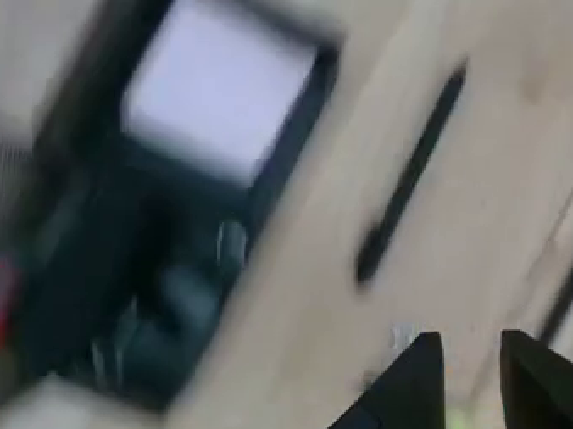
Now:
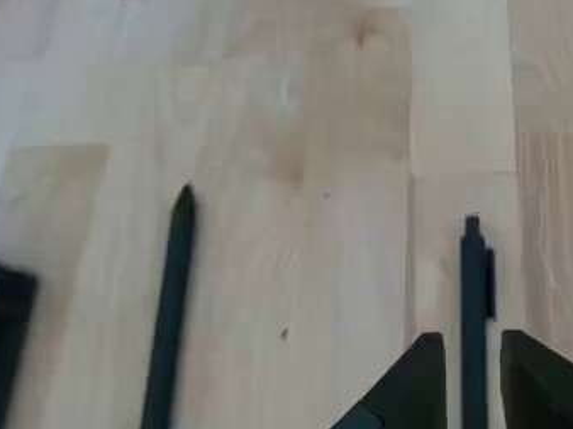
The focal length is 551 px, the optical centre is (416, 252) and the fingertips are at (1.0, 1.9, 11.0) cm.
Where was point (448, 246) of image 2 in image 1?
out of view
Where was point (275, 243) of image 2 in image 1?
[501, 135]
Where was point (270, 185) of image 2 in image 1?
[514, 91]
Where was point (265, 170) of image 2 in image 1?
[516, 78]
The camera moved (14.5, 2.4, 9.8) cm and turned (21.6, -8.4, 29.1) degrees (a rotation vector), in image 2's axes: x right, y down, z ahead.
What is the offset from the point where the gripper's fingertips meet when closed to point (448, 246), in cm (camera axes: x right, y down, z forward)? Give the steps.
In image 1: out of view, so can't triangulate
Depth ≈ 22.2 cm
Right of the camera = (x − centre x) × depth ÷ focal length = (448 − 416) × 22.2 ÷ 551 = 1.3 cm
Down from the camera = (y − centre y) × depth ÷ focal length = (246 − 252) × 22.2 ÷ 551 = -0.2 cm
Offset = (right, down, depth) − fingertips = (1.3, -0.2, 22.2) − (1.0, 1.9, 11.0) = (0.3, -2.1, 11.2) cm
If I closed now, would that point be between the fingertips? no
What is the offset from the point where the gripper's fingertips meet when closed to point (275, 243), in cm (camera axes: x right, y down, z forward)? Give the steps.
In image 1: (501, 135)
Lens distortion: small
With the camera's turn undone = (501, 135) rotated by (-21.6, 8.4, -29.1) degrees = (564, 289)
Parallax in x = 564 − 275 = 289 px
Pixels from centre = 564 − 416 = 148 px
Depth = (focal length × move right − pixels from centre × move ahead) ÷ parallax = (551 × 14.5 − 148 × 9.8) ÷ 289 = (7989.5 − 1450.4) ÷ 289 = 6539.1 ÷ 289 = 22.6 cm
Right of the camera = (x − centre x) × depth ÷ focal length = (275 − 416) × 22.6 ÷ 551 = -5.8 cm
Down from the camera = (y − centre y) × depth ÷ focal length = (243 − 252) × 22.6 ÷ 551 = -0.4 cm
Offset = (right, down, depth) − fingertips = (-5.8, -0.4, 22.6) − (1.0, 1.9, 11.0) = (-6.8, -2.3, 11.6) cm
If I closed now, would that point be between the fingertips? no
